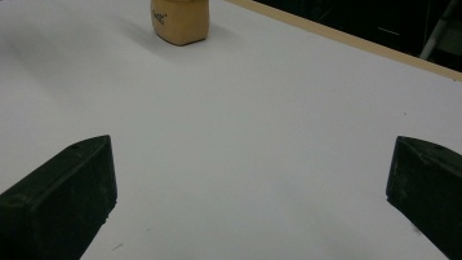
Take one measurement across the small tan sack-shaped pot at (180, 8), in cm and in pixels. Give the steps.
Actual size ≈ 7.4 cm
Edges: (151, 9), (208, 9)
Size in pixels = 208 - 151 = 57 px
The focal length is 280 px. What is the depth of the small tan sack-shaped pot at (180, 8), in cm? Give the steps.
Distance from the camera = focal length × actual size / size in pixels = 280 × 7.4 / 57 = 36.4 cm
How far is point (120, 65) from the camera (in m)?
0.327
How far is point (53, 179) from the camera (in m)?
0.063
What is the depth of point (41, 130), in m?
0.237
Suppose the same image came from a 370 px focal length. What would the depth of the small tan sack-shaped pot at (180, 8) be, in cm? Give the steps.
Distance from the camera = focal length × actual size / size in pixels = 370 × 7.4 / 57 = 48.0 cm
